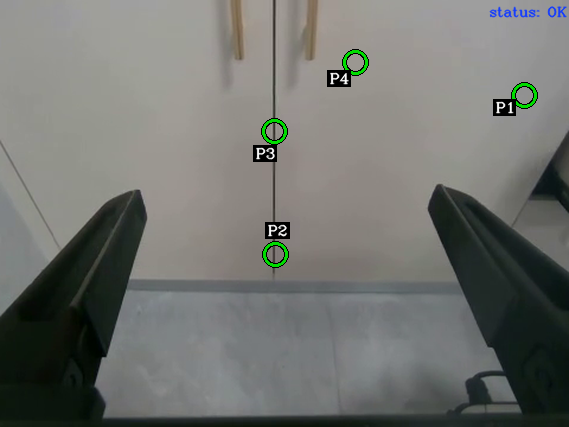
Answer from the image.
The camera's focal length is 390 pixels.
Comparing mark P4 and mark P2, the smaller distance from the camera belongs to mark P4.
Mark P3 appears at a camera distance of 53.0 cm.
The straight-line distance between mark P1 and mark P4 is 22.5 cm.
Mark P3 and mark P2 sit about 26.0 cm from each other.
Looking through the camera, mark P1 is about 49.6 cm away.
